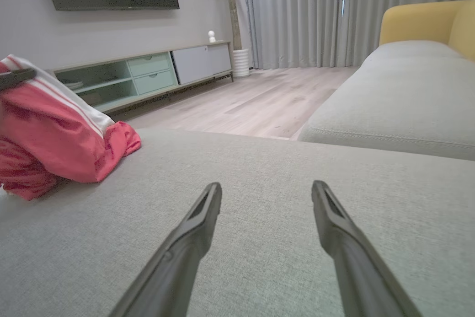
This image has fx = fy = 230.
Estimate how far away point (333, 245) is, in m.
0.081
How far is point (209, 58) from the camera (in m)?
2.553
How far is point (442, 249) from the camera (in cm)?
16.6
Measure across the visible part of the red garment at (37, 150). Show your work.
Physical size ≈ 15.7 cm
Edges: (12, 192), (73, 93)
Size in pixels = √((73 - 12)² + (192 - 93)²) = 116 px
